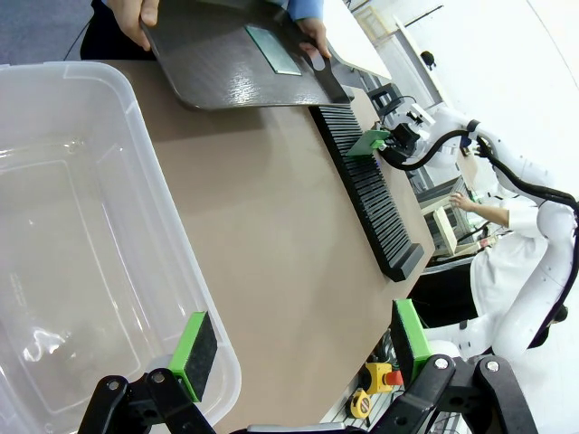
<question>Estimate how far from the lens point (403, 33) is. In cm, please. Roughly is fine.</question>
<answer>Estimated at 296 cm.</answer>
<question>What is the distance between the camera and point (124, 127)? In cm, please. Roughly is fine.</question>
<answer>It's about 27 cm away.</answer>
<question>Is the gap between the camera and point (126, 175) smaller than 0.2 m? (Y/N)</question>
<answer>N.</answer>
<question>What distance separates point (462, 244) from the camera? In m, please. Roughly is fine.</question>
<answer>The camera is 2.09 m from point (462, 244).</answer>
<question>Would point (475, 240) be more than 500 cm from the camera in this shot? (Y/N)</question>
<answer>N.</answer>
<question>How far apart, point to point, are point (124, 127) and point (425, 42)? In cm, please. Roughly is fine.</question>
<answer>372 cm or so.</answer>
